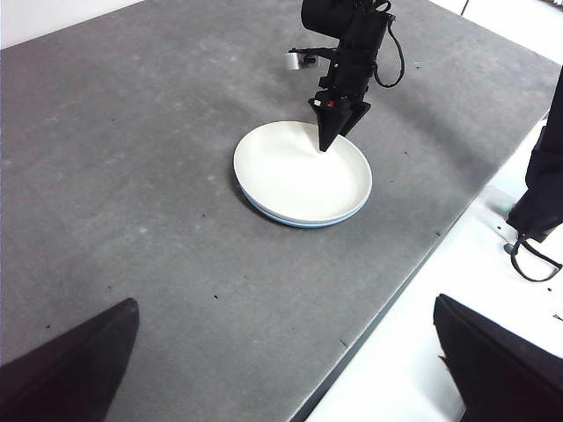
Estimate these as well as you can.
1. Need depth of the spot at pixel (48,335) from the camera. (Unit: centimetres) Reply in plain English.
Close to 43.3 cm.
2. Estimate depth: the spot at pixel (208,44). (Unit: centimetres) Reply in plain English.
The spot at pixel (208,44) sits about 79.4 cm away.
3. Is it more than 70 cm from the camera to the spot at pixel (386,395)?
nope
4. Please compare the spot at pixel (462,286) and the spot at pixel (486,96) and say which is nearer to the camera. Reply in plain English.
It looks like the spot at pixel (462,286) is nearer.
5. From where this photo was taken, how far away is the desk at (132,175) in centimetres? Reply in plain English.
About 57.7 cm.
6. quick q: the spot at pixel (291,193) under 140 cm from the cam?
yep
